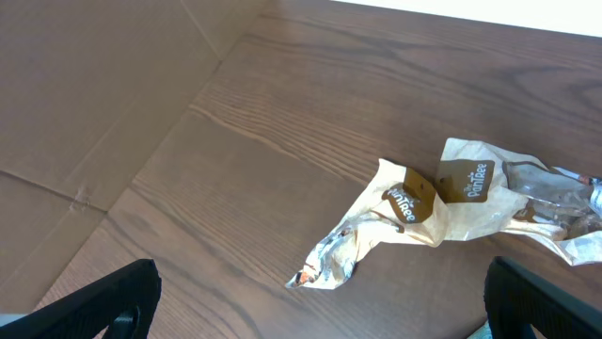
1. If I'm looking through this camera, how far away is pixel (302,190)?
0.471 meters.
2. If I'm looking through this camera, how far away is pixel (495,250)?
0.361 meters.
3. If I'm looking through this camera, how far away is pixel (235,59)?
0.649 meters.
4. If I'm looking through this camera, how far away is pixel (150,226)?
0.527 meters.
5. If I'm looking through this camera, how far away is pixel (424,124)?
0.458 meters.
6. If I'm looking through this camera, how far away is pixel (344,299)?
0.387 meters.
